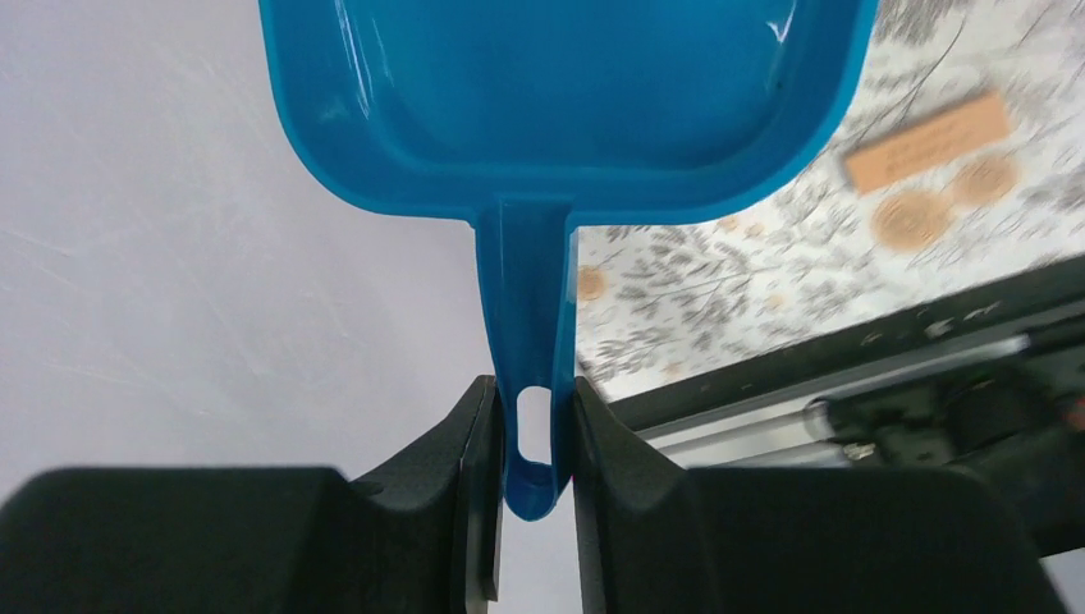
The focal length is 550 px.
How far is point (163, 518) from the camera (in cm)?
3.2
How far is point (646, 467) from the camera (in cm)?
8.2
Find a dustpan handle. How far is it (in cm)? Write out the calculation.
Pixel: (525, 246)
Opposite edges: (494, 362), (574, 354)
Span in pixels = √((574 - 494)² + (362 - 354)²) = 80 px
Physical span ≈ 1.8 cm
Distance = focal length × physical span / span in pixels = 550 × 1.8 / 80 = 12.4 cm
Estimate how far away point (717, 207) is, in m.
0.107
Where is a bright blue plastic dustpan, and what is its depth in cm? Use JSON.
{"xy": [532, 118], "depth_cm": 12.6}
